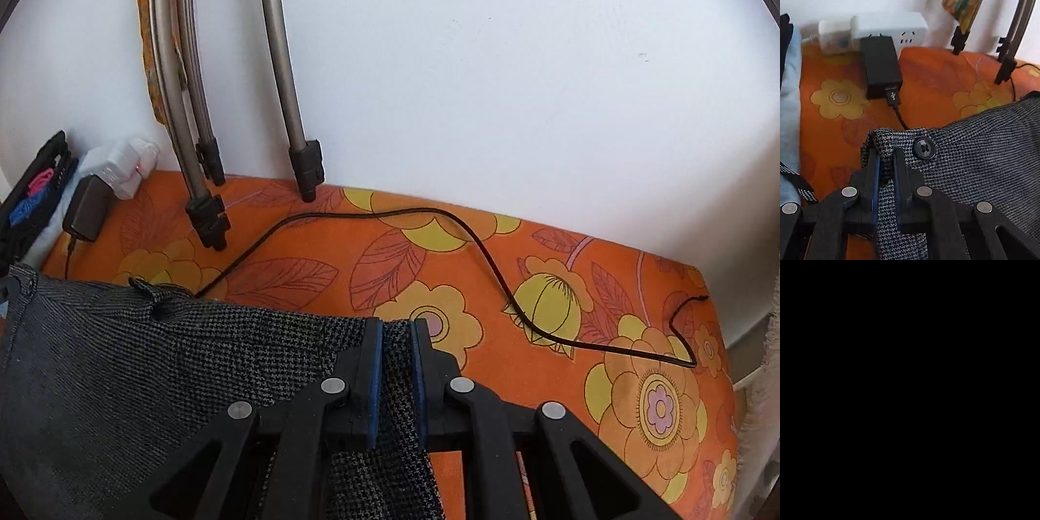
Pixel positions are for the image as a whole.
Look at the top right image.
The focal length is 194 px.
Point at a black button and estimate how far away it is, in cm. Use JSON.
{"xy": [924, 148], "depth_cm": 13.9}
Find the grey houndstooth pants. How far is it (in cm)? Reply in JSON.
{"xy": [1000, 156], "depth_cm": 14.7}
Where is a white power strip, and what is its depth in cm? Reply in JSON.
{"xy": [890, 28], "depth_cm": 21.4}
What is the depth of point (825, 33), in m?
0.23
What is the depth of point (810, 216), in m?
0.06
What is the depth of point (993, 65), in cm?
32.0
